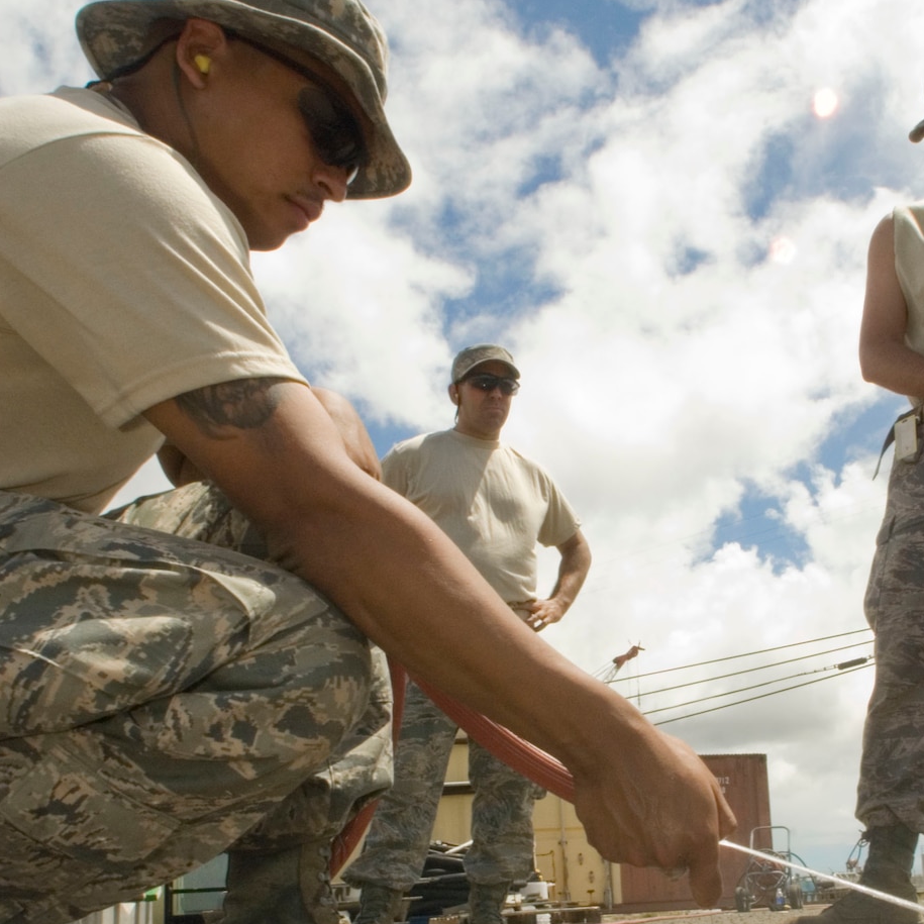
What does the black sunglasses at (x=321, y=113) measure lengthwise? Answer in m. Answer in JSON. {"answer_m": 0.19}
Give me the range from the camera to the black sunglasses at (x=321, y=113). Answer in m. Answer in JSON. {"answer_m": 1.60}
